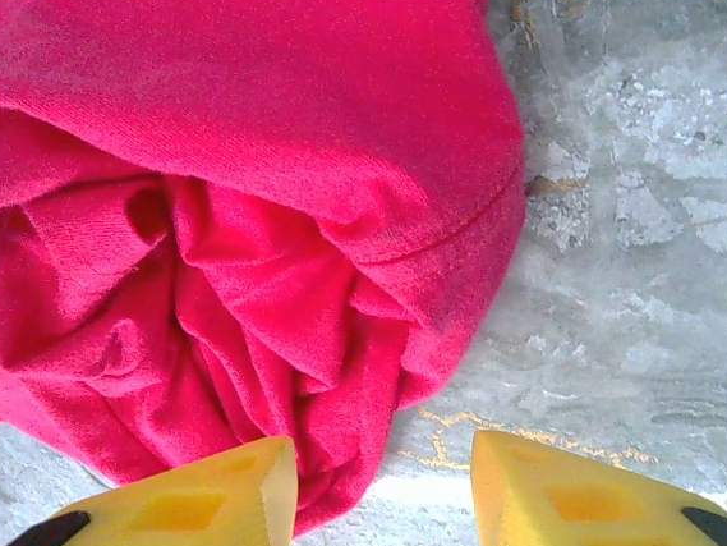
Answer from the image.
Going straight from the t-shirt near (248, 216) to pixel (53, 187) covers 0.046m.
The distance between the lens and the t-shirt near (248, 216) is 0.132m.
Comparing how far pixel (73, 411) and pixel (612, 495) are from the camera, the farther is pixel (73, 411).
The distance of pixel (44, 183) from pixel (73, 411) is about 0.087m.
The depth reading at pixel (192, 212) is 0.133m.
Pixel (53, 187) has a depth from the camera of 0.121m.
